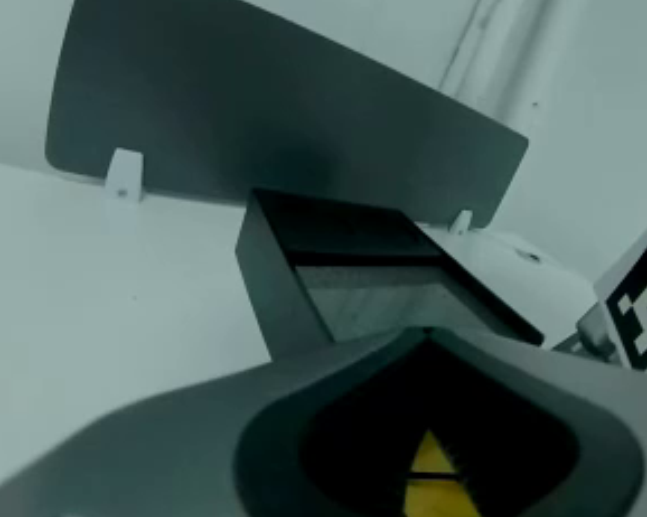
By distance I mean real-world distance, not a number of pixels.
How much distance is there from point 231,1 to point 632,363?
0.45 meters

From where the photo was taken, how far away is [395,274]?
33.3 cm

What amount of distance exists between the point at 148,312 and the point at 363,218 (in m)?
0.23

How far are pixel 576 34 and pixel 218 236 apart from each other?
3.211 ft

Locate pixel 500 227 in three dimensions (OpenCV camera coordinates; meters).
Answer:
(0.502, -0.073, 0.885)

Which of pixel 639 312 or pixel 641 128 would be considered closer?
pixel 639 312

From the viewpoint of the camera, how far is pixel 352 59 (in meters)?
0.38

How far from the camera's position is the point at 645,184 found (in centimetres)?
53.7

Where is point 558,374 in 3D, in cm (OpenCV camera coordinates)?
(4.8, 2.8, 6.3)

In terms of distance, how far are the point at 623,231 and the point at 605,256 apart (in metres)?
0.08

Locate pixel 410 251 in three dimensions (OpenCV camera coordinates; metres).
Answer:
(0.091, -0.005, 0.354)

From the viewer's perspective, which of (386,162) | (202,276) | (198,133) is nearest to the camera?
(202,276)

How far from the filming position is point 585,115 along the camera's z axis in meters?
0.63

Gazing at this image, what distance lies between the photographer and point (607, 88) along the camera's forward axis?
56.4 cm

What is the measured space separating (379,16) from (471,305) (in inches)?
19.08

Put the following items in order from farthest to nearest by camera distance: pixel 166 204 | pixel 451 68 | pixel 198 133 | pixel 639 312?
pixel 451 68 > pixel 166 204 > pixel 198 133 > pixel 639 312

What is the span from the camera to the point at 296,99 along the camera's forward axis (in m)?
0.40

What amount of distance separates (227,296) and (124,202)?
0.588ft

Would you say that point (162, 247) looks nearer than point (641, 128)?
Yes

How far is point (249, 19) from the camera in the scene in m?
0.32

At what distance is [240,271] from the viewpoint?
1.201 feet

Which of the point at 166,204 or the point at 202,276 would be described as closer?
the point at 202,276

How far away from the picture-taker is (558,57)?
55.0cm
